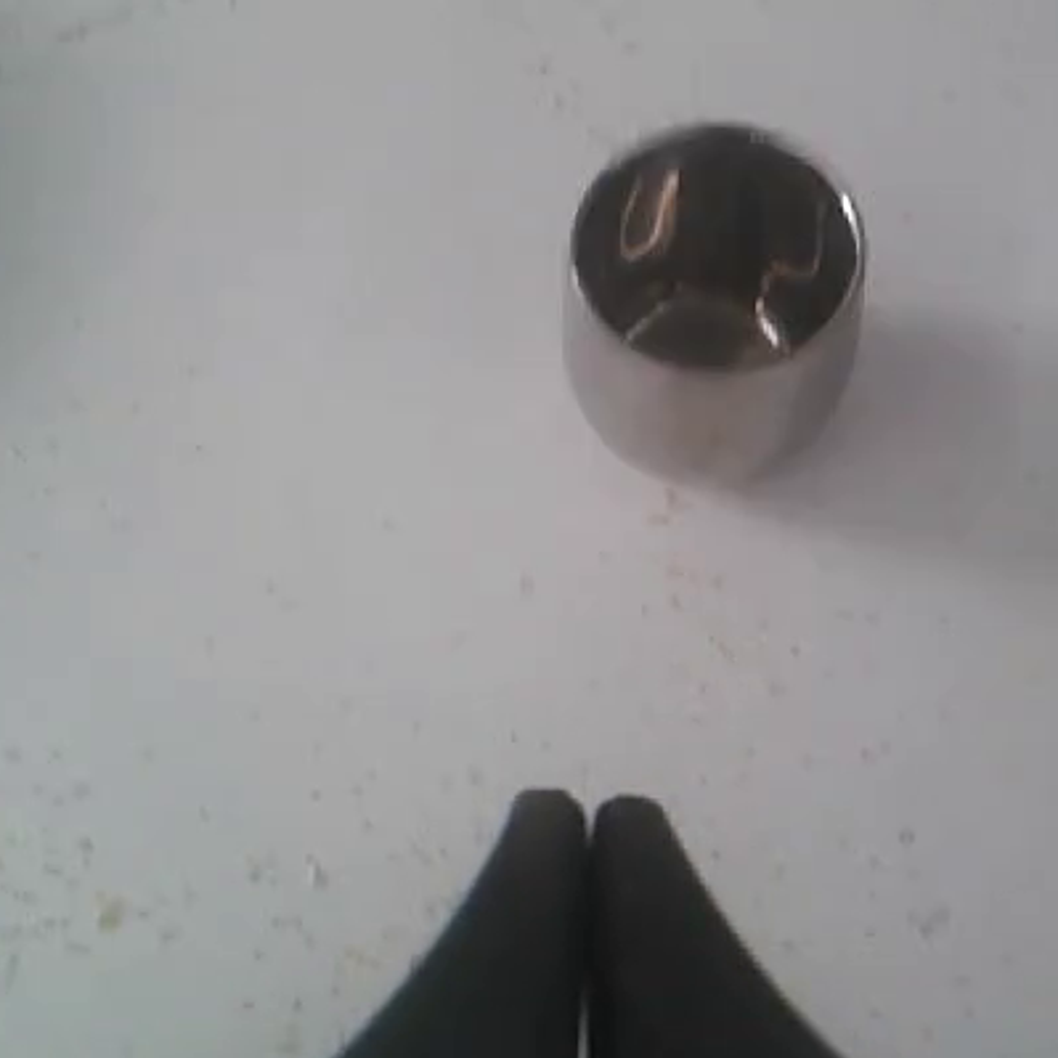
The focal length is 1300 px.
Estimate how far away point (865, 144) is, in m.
0.399
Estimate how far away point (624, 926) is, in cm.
9.6
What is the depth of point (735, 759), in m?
0.333
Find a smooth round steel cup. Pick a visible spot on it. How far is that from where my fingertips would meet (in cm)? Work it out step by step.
Where the fingertips would meet: at (590, 932), depth ~ 12.0 cm
Smooth round steel cup: at (714, 306), depth ~ 35.0 cm
Forward = object depth - fingertip depth = 35.0 - 12.0 = 23.0 cm
Right of the fingertips ~ 3.2 cm
Down from the fingertips ~ -10.7 cm
Straight-line distance = sqrt(forward**2 + right**2 + down**2) = sqrt(23.0**2 + 3.2**2 + (-10.7)**2) = 25.6 cm
